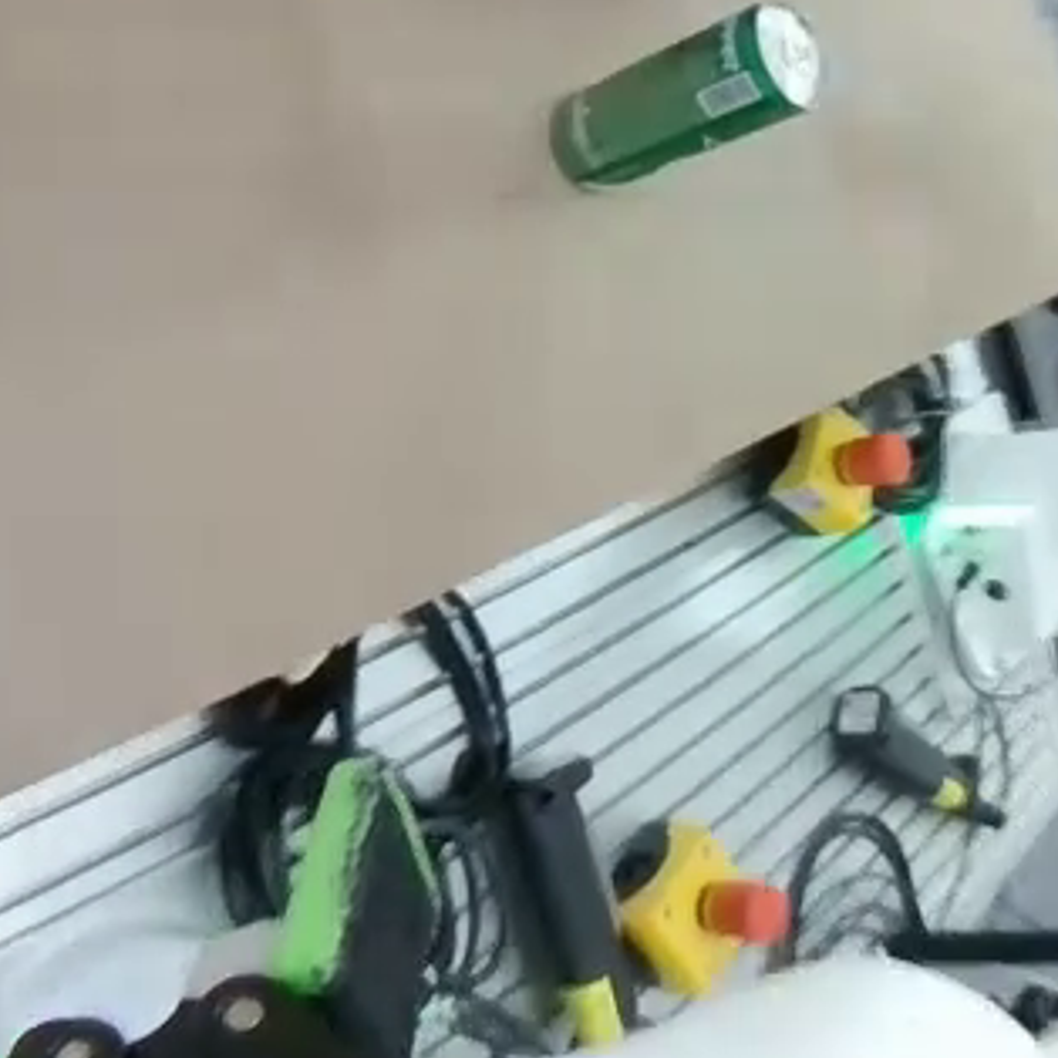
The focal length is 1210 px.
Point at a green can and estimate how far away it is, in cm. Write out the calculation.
Position in the image: (742, 75)
Opposite edges: (662, 50), (710, 146)
Apparent size = √((710 - 662)² + (146 - 50)²) = 107 px
Physical size ≈ 4.7 cm
Distance from the camera = focal length × physical size / apparent size = 1210 × 4.7 / 107 = 53.1 cm
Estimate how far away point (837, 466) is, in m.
0.761
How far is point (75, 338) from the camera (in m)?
0.378
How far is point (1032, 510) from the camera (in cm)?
97.4
